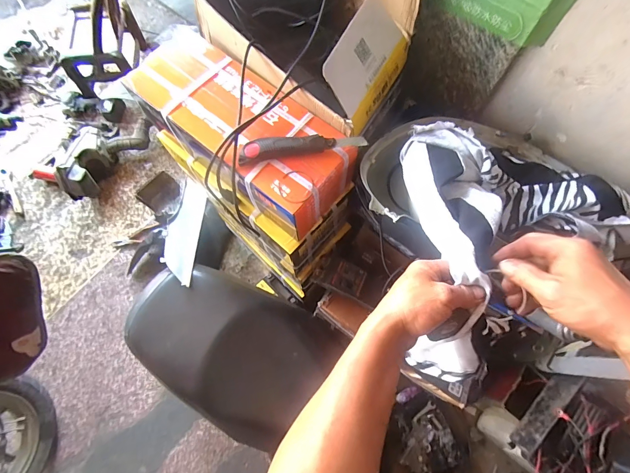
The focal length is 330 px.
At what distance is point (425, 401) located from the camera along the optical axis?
3.410 feet

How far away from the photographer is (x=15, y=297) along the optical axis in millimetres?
648

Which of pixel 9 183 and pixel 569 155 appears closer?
pixel 569 155

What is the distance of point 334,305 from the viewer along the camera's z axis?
79.6 cm

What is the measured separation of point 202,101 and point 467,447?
118.7 cm

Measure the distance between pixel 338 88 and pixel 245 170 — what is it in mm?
187

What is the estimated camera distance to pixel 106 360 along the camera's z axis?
1135mm

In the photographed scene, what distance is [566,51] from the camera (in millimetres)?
491

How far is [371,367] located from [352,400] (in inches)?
1.28

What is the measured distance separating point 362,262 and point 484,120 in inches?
15.67

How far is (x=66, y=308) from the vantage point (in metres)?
1.182

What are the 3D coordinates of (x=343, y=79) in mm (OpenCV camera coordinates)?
(42, -230, 492)

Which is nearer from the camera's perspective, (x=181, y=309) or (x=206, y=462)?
(x=181, y=309)

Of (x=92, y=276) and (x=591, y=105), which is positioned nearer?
(x=591, y=105)

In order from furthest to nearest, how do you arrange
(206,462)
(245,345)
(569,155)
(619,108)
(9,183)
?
(9,183) > (206,462) > (245,345) > (569,155) > (619,108)

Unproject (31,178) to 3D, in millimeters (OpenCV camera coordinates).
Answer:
(-1144, -234, 1351)

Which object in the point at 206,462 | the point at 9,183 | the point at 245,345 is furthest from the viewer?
the point at 9,183

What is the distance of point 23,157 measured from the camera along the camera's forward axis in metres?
1.371

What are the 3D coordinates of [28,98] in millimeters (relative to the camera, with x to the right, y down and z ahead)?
(-1257, -605, 1467)

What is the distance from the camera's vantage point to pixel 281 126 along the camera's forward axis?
0.555m

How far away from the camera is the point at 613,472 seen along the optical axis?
69.9 cm

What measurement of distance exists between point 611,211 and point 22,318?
1.078 meters

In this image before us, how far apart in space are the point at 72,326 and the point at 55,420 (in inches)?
11.42
